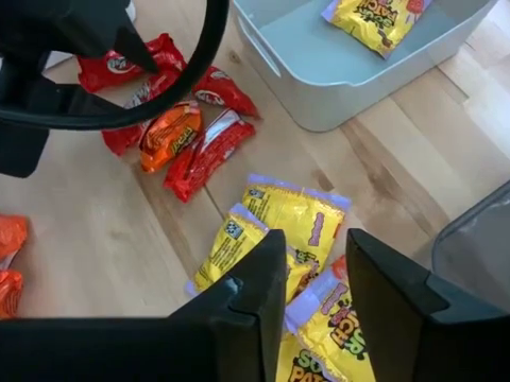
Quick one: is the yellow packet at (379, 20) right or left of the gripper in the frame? right
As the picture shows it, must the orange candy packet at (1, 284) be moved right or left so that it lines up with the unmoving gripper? right
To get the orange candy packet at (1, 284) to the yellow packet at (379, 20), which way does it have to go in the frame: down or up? up
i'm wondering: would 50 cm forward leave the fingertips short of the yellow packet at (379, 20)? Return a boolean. false
